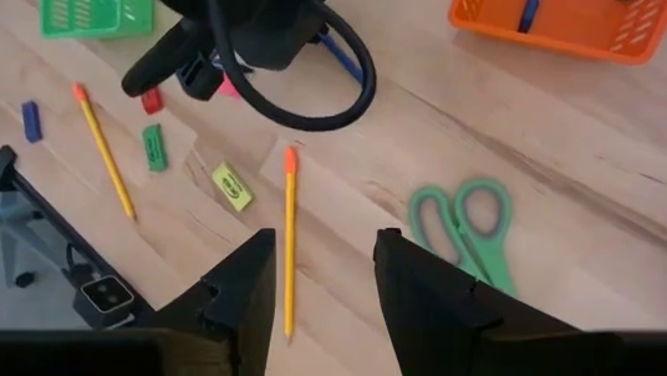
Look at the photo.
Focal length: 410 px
The red eraser at (154,108), left of the hand or right of it?
=> Left.
In 3D, how far are the fingertips from the blue pen at (528,16)? Answer in centimetres. Round it.
=> 27 centimetres.
How much lateral travel brings the tool tip in line with the scissors at (478,245)? Answer in centimetres. Round it.
=> Right: 13 centimetres.
How far must the end effector move forward until its tips are level with the red eraser at (154,108)? Answer in centimetres. Round it.
=> 33 centimetres.
How far does the hand have to reach forward to get level with the scissors at (478,245)? Answer in centimetres. Round it.
=> 17 centimetres.
